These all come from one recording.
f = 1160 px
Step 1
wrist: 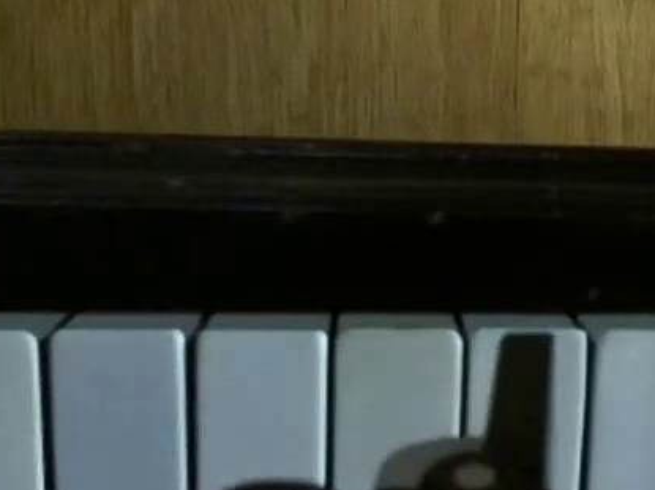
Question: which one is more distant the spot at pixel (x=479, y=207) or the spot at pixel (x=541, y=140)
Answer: the spot at pixel (x=541, y=140)

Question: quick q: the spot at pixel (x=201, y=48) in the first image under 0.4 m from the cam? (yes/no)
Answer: no

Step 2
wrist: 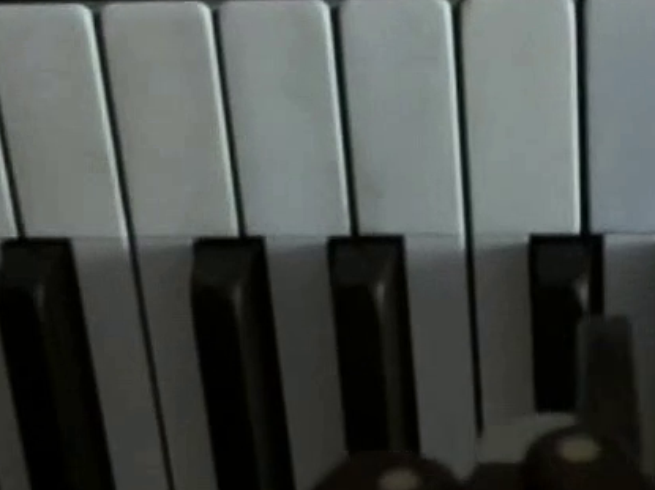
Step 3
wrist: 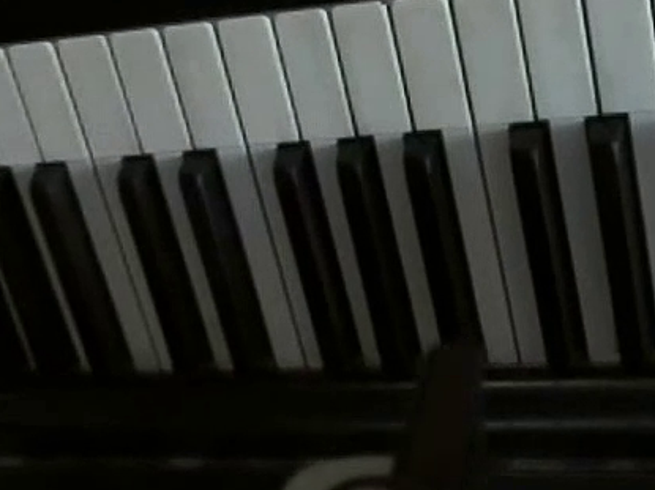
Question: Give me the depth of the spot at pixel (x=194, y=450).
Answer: 0.490 m

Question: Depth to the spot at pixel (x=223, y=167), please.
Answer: 0.467 m

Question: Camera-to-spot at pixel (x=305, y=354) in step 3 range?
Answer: 0.484 m

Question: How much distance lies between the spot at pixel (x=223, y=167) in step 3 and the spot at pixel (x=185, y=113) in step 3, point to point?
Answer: 0.024 m

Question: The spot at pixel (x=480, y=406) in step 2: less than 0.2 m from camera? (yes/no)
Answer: no

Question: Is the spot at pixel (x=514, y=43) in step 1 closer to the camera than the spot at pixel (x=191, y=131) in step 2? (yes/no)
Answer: no

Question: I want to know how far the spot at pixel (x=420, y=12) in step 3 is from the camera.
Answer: 0.406 m

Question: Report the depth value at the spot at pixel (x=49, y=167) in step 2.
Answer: 0.252 m

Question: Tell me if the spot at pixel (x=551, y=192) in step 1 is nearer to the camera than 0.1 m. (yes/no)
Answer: no

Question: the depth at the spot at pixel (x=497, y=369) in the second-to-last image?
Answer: 0.241 m

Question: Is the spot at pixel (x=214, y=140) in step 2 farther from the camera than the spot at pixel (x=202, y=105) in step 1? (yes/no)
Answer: no

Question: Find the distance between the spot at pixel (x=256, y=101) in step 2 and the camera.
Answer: 0.236 m

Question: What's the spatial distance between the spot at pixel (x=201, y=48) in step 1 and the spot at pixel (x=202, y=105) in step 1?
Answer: 0.044 m

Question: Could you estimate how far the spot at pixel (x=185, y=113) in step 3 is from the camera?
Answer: 0.465 m

